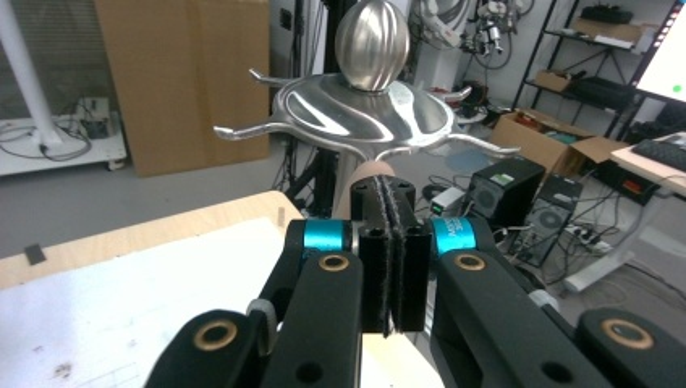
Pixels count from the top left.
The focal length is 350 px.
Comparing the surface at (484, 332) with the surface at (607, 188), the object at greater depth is the surface at (607, 188).
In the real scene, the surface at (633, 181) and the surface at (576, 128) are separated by 0.5 metres, point to point.
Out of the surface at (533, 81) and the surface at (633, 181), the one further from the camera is the surface at (533, 81).
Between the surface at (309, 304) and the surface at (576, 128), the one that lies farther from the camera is the surface at (576, 128).
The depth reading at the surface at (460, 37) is 2.5 metres.
